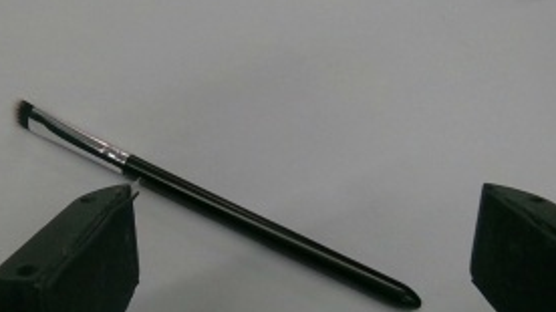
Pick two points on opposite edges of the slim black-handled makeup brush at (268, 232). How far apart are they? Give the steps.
True span ≈ 15.3 cm
Opposite edges: (19, 112), (420, 305)
Span in the image = √((420 − 19)² + (305 − 112)²) = 445 px
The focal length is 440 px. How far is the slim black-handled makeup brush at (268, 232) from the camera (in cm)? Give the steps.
Depth = focal length × true span ÷ span in the image = 440 × 15.3 ÷ 445 = 15.1 cm
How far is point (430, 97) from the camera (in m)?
0.175
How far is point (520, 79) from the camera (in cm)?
18.3
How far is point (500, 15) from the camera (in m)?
0.203
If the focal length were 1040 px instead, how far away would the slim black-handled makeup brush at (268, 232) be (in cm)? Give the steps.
Depth = focal length × true span ÷ span in the image = 1040 × 15.3 ÷ 445 = 35.8 cm
